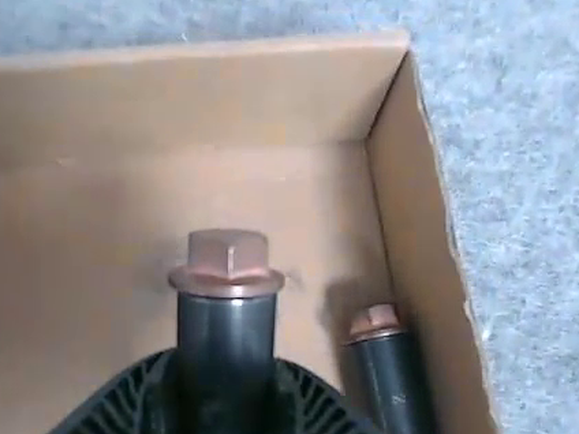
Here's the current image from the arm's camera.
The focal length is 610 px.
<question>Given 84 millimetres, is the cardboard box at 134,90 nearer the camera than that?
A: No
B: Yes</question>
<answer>A</answer>
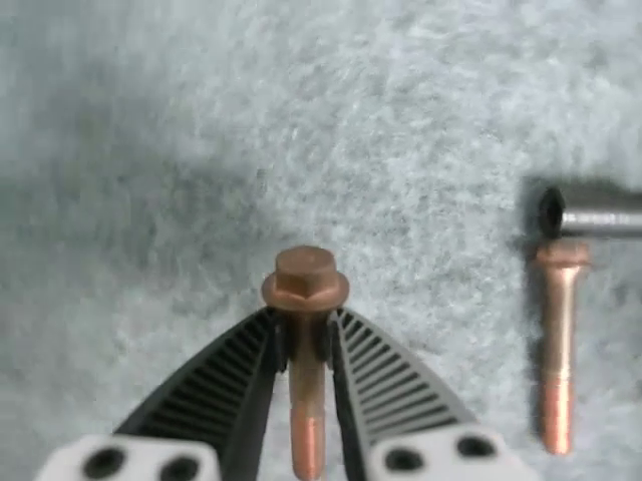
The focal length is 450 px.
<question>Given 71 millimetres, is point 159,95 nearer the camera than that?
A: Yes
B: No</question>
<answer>B</answer>
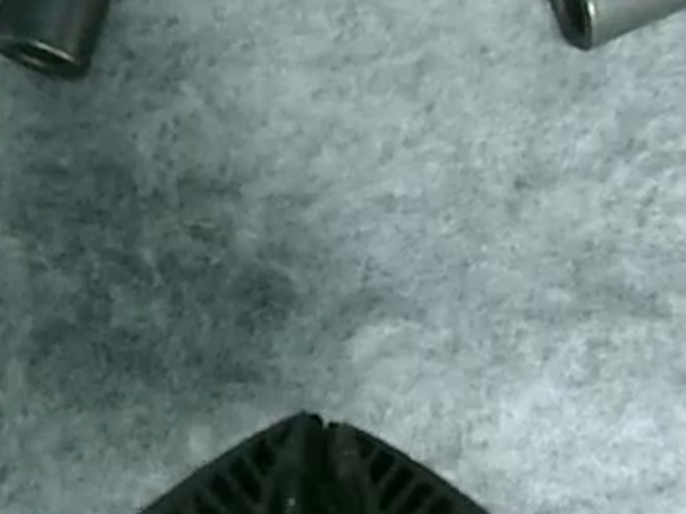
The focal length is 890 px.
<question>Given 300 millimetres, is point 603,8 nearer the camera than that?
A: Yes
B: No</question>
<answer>A</answer>
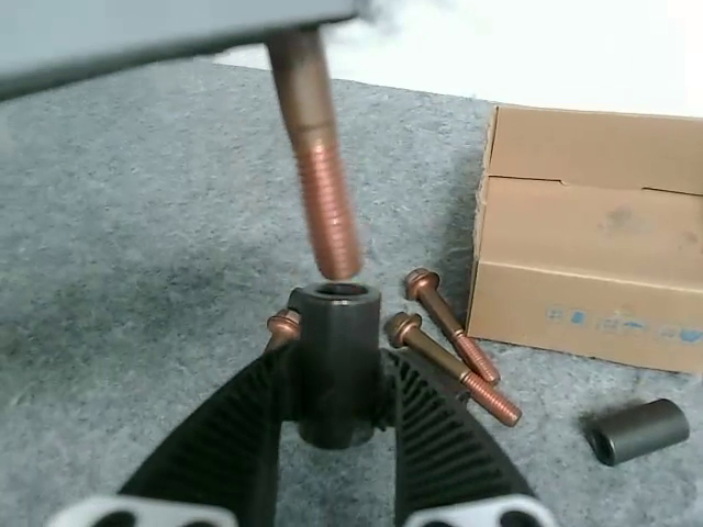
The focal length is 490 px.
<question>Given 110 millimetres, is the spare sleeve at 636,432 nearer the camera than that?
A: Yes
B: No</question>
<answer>B</answer>
